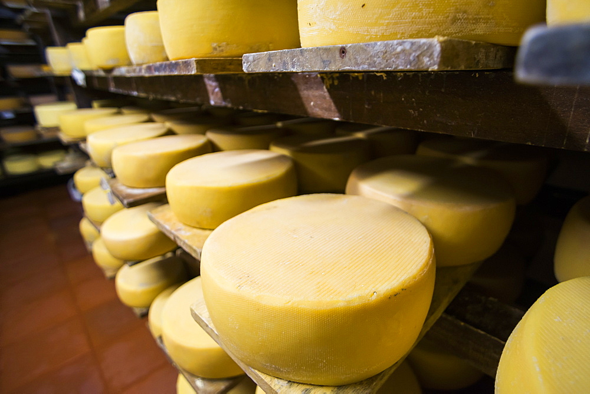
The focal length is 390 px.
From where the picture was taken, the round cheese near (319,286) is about 475 millimetres away.
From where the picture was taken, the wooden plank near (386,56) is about 392 millimetres away.
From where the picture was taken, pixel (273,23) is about 702 millimetres away.
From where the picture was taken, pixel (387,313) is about 470 millimetres away.
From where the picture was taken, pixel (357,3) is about 431 millimetres away.
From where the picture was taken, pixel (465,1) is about 396 millimetres away.
